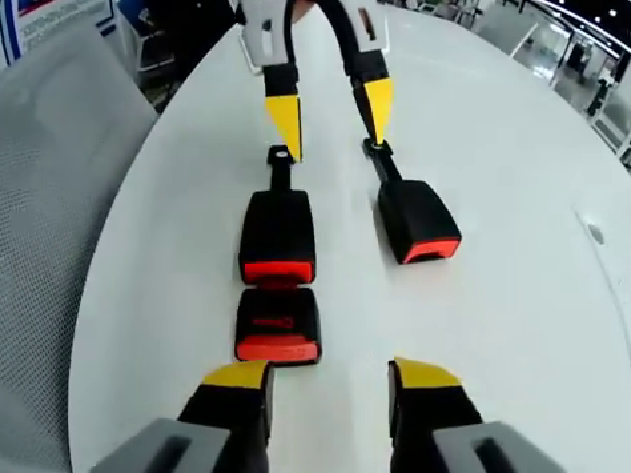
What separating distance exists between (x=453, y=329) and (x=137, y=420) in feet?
0.76

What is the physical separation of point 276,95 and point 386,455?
0.24 m

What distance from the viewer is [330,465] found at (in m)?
0.13

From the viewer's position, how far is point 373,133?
7.42 inches

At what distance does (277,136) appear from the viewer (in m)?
0.29

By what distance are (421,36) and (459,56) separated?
166 millimetres

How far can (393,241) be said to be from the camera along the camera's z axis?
210 millimetres

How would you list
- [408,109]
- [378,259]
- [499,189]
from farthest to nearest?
[408,109] → [499,189] → [378,259]

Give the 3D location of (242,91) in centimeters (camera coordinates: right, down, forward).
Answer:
(-10.5, -20.9, 35.9)

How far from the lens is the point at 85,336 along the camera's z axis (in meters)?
0.15

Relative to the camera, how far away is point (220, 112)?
12.72 inches

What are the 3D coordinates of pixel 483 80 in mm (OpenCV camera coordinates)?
(410, -382, 521)

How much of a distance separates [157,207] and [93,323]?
119 millimetres

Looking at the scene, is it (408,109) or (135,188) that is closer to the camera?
(135,188)

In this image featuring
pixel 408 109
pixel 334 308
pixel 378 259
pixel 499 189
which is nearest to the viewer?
pixel 334 308

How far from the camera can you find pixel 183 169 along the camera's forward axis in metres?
0.26

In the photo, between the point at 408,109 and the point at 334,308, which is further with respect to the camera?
the point at 408,109

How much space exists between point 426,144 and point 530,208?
6.02 inches

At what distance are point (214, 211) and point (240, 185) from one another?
3.5 centimetres

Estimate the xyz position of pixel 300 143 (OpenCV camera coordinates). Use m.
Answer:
(-0.010, -0.063, 0.183)

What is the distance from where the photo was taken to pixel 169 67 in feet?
4.21

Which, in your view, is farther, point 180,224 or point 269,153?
point 269,153

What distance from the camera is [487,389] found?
0.508 ft
